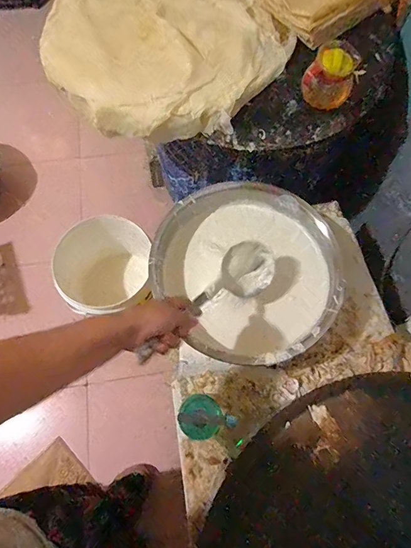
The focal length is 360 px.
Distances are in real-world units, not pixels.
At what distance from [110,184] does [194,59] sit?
1074 millimetres

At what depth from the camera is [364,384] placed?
491mm

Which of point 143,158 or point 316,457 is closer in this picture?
point 316,457

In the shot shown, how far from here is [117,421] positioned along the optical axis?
1.282m

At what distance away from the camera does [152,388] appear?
4.304 ft

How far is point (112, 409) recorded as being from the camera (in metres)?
1.281

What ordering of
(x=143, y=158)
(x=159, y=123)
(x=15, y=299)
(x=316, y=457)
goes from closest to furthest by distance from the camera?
(x=316, y=457), (x=159, y=123), (x=15, y=299), (x=143, y=158)

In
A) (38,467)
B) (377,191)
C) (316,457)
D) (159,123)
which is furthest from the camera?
(38,467)

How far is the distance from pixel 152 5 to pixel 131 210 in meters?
1.041

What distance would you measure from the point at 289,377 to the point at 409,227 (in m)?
0.506

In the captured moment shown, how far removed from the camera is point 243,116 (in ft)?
2.411

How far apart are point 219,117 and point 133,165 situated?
3.487 feet

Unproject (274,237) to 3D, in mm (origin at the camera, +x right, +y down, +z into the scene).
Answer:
(151, -80, 798)

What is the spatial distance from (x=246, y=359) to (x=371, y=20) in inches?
31.17

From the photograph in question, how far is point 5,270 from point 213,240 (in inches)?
42.47

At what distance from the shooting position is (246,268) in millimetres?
727

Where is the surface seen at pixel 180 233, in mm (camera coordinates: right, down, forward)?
(-56, -91, 815)

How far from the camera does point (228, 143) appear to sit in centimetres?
75.6

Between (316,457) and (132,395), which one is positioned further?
(132,395)

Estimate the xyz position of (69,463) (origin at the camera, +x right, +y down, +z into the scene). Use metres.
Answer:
(-0.444, 0.619, 1.194)

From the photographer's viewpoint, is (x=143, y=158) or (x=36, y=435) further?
(x=143, y=158)

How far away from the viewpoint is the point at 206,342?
68.8 centimetres

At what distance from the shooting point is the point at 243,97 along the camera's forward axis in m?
0.734
